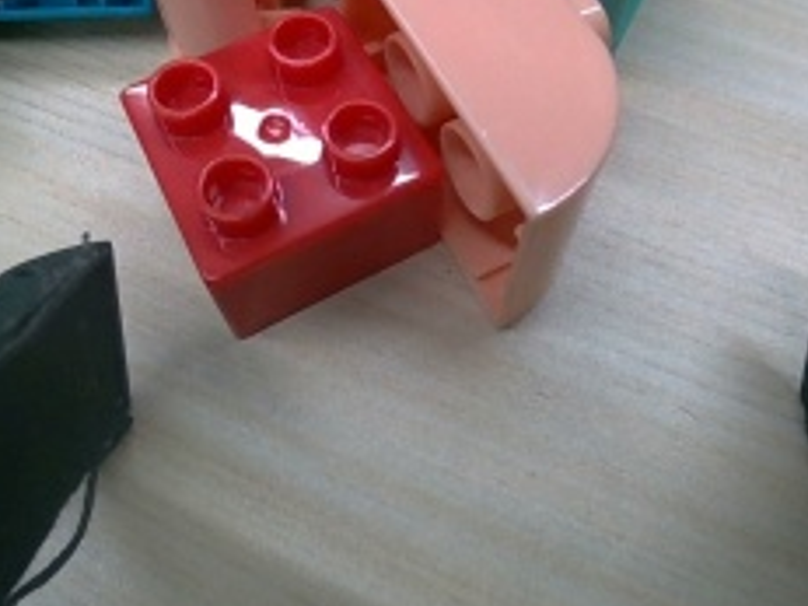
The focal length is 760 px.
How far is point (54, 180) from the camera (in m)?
0.116
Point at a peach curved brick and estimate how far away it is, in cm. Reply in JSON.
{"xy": [501, 71], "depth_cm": 8.4}
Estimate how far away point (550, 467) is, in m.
0.095
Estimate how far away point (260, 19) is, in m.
0.103
